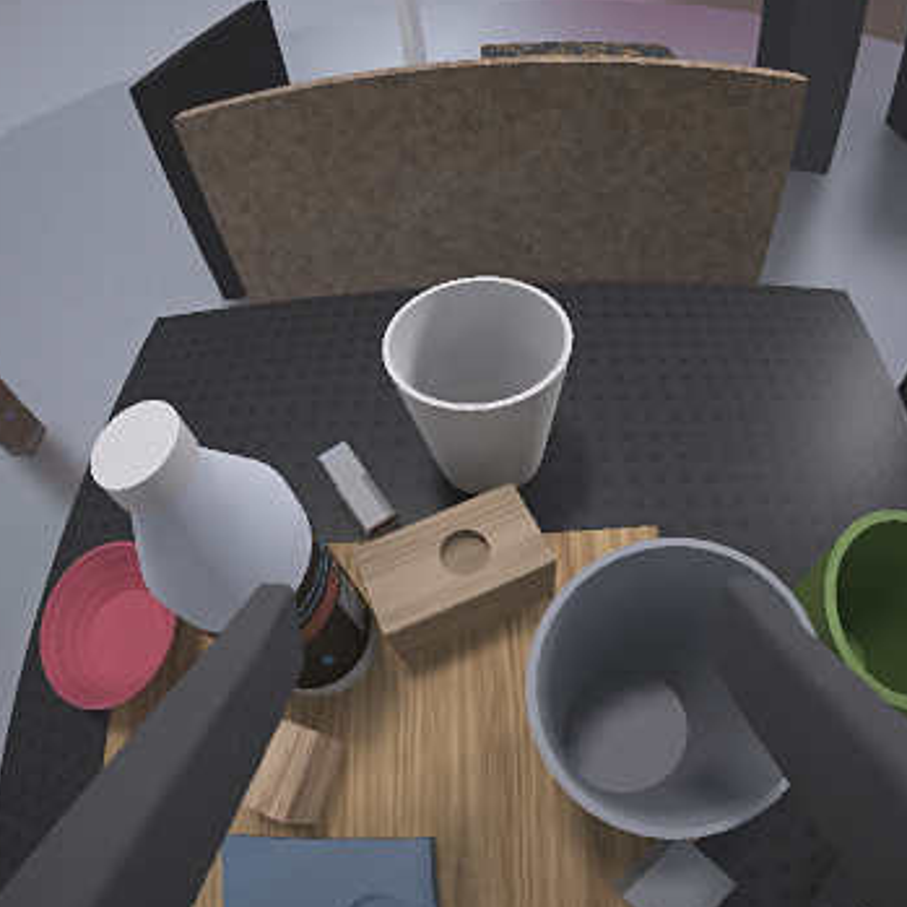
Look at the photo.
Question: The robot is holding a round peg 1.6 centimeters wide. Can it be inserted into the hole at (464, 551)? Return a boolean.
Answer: True

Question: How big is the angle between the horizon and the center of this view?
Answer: 55°.

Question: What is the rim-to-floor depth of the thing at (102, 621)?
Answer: 2.3 centimeters.

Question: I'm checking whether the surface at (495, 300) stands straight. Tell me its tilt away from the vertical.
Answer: 9°.

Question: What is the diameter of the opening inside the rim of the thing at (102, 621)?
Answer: 9.3 centimeters.

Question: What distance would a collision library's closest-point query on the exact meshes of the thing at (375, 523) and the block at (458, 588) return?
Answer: 0.9 centimeters.

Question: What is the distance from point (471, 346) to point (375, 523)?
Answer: 11.1 centimeters.

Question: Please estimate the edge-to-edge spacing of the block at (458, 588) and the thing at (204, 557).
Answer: 0.5 centimeters.

